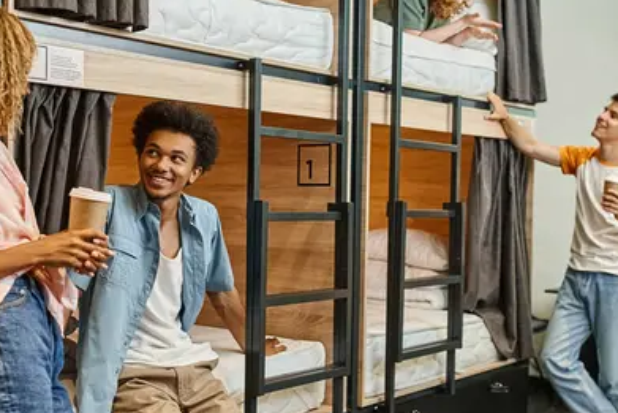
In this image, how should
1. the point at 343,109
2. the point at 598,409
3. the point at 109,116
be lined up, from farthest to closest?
the point at 598,409, the point at 343,109, the point at 109,116

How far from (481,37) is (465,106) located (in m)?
0.33

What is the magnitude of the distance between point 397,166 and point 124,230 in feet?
4.19

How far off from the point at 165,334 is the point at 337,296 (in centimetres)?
77

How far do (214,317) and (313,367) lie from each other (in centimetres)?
65

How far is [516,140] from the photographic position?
4471 millimetres

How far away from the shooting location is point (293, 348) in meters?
3.39

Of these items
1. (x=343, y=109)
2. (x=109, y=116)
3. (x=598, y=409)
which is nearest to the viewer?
(x=109, y=116)

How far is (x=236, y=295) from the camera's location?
317 centimetres

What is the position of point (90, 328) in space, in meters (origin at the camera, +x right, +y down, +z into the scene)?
(-0.62, 0.35, 2.66)

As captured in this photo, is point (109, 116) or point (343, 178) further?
point (343, 178)

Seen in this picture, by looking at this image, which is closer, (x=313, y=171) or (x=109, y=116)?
(x=109, y=116)

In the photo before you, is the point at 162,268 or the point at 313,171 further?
the point at 313,171

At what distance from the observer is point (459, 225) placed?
3.98m

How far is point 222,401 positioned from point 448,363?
4.77ft

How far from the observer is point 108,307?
2.67 meters

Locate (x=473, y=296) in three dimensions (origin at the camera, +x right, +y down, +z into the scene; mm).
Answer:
(762, 418, 4361)

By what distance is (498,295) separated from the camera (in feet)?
14.9

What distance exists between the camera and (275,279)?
146 inches

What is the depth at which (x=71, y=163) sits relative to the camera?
8.67 feet

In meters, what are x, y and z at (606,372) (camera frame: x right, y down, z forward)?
(1.36, 0.76, 4.32)

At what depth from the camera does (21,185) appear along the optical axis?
84.1 inches

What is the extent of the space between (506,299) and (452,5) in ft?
4.61
